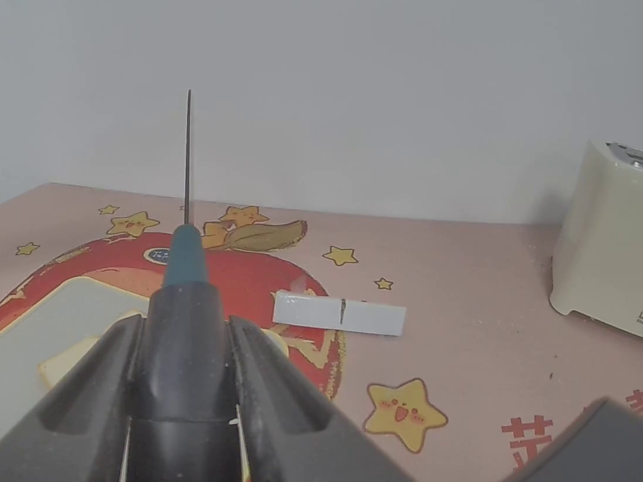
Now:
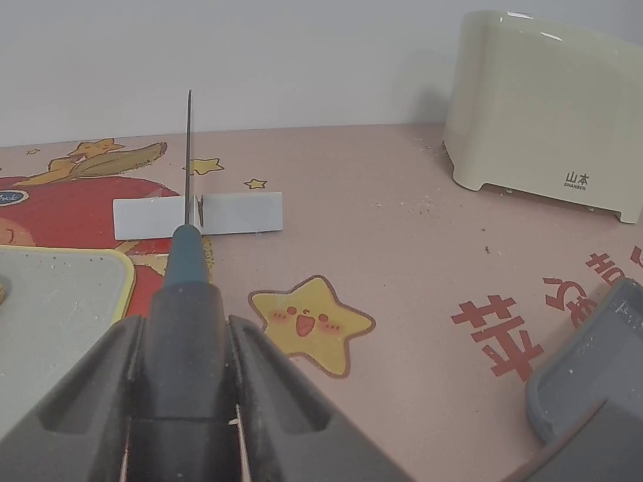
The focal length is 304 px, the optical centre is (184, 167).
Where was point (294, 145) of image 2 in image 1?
[420, 243]
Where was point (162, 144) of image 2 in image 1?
[303, 223]
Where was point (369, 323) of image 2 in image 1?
[444, 420]
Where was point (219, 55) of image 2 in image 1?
[363, 149]
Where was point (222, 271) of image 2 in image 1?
[350, 361]
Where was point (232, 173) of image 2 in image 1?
[364, 269]
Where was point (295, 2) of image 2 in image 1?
[437, 105]
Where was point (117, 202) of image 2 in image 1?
[278, 293]
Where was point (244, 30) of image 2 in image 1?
[388, 128]
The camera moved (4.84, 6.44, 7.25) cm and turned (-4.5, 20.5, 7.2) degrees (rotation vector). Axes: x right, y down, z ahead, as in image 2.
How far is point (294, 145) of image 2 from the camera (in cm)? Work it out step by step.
Match in image 1: (420, 243)
Lens distortion: too large to triangulate
Depth ≈ 35.4 cm
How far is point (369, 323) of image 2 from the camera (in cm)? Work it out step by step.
Match in image 1: (444, 420)
Lens distortion: too large to triangulate
Depth ≈ 12.7 cm
